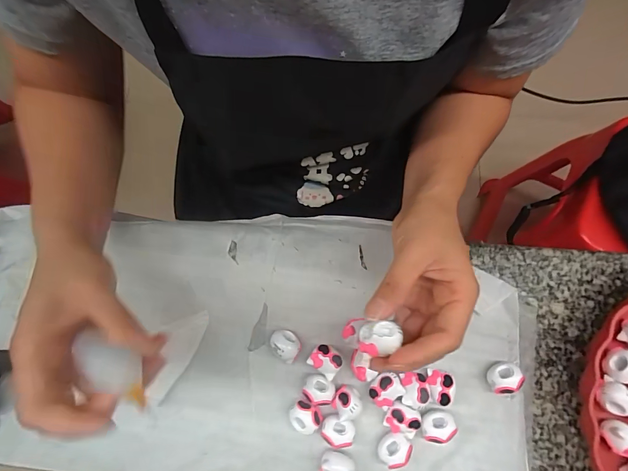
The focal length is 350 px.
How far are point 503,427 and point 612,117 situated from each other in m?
1.637

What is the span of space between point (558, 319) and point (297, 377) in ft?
0.746

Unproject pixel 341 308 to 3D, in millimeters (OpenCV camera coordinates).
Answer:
(23, 63, 299)

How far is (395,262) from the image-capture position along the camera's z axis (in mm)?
220

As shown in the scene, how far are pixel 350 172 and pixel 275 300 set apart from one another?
0.154 m

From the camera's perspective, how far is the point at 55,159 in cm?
28.8

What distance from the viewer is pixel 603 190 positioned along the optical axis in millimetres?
588

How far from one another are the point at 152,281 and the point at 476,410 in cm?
29.4

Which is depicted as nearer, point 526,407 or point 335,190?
point 526,407

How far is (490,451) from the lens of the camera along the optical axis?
0.880 feet

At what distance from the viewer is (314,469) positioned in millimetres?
271

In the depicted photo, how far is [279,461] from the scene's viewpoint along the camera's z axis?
27.3 cm

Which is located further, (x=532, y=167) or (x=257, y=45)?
(x=532, y=167)

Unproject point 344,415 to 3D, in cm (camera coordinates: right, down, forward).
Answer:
(2.3, 13.5, 25.9)

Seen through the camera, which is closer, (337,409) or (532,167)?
(337,409)

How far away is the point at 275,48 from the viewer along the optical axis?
23.6 cm

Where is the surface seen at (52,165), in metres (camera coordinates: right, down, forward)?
(-0.214, -0.057, 0.284)

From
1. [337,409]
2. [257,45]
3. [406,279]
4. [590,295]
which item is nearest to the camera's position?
[406,279]

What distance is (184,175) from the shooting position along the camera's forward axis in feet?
1.541

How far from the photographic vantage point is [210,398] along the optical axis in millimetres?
283

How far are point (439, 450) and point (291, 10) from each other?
1.090ft

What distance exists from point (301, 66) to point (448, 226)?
0.150m

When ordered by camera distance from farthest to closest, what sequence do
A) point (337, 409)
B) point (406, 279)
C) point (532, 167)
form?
point (532, 167), point (337, 409), point (406, 279)
